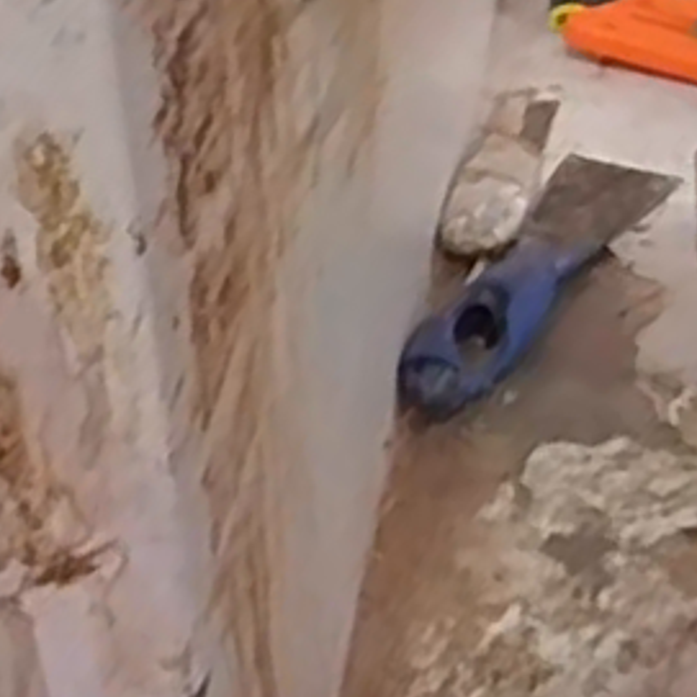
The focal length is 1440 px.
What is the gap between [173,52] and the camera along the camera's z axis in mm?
176

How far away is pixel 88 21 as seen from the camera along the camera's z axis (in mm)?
152

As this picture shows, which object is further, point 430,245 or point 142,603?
point 430,245

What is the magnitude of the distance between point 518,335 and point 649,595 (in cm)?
11.3

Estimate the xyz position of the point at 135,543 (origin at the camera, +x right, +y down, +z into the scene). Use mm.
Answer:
(-28, 26, 193)

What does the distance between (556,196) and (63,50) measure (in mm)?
423

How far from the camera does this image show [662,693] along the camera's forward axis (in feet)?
1.200

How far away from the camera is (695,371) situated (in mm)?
469

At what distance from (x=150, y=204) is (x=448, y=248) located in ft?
1.175

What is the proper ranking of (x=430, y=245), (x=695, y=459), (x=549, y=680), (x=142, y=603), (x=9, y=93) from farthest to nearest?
(x=430, y=245), (x=695, y=459), (x=549, y=680), (x=142, y=603), (x=9, y=93)

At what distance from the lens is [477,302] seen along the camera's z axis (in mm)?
482

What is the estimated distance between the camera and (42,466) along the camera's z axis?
179 mm

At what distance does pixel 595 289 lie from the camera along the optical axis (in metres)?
0.513

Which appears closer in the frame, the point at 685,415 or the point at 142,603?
the point at 142,603

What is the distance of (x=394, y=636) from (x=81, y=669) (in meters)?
0.196

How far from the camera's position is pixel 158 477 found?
18.9 centimetres

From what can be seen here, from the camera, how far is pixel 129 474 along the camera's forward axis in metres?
0.186

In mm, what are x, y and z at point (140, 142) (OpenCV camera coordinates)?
(-24, -24, 168)

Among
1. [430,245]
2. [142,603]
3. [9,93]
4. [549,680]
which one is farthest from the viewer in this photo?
[430,245]

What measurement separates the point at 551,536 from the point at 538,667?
4.7 centimetres

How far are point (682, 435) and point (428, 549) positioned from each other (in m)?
0.092

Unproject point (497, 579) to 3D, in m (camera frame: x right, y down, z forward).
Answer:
(0.041, 0.064, 0.400)

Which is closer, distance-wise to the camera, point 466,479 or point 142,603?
point 142,603
